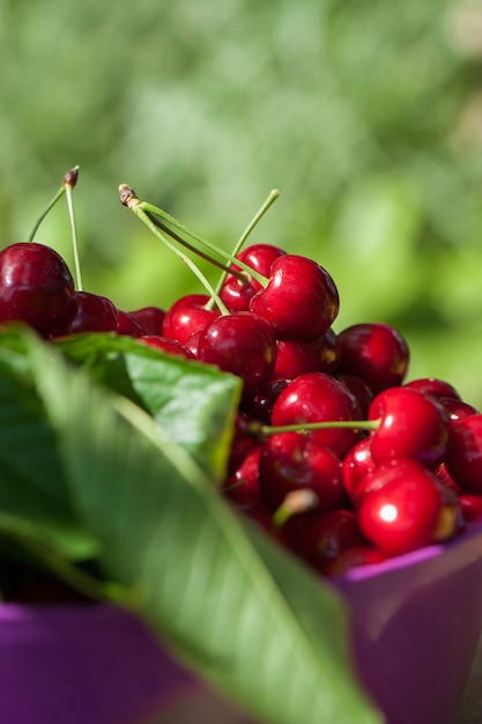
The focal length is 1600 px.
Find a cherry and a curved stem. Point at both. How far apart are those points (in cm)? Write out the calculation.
Cherry: at (405, 508), depth ≈ 35.7 cm
Curved stem: at (157, 233), depth ≈ 44.1 cm
Gap across the image ≈ 9.1 cm
Depth gap = 44.1 - 35.7 = 8.4 cm
Straight-line distance = √(gap across the image² + depth gap²) = √(9.1² + 8.4²) = 12.4 cm
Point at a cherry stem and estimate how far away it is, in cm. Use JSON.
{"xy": [200, 241], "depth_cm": 43.8}
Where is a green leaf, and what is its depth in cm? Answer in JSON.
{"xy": [167, 392], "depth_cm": 35.7}
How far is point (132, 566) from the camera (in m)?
0.318
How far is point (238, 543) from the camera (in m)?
0.318
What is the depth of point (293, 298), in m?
0.426
